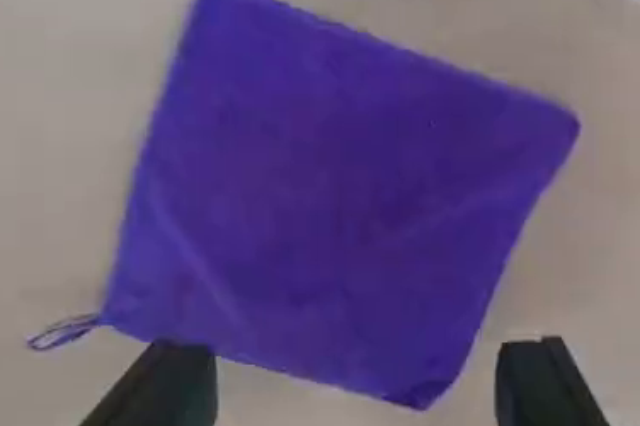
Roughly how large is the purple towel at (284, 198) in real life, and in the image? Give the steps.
Real size ~ 28.7 cm
Endpoints: (143, 148), (499, 276)
Size in pixels = sqrt((499 - 143)**2 + (276 - 148)**2) = 378 px
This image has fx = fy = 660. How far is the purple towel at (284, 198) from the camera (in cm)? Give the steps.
Distance from the camera = focal length * real size / size in pixels = 660 * 28.7 / 378 = 50.1 cm
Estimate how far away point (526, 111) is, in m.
0.485
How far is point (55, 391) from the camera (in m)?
0.521
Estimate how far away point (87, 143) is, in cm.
45.9
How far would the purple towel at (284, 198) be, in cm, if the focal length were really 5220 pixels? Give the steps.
Distance from the camera = focal length * real size / size in pixels = 5220 * 28.7 / 378 = 396.3 cm
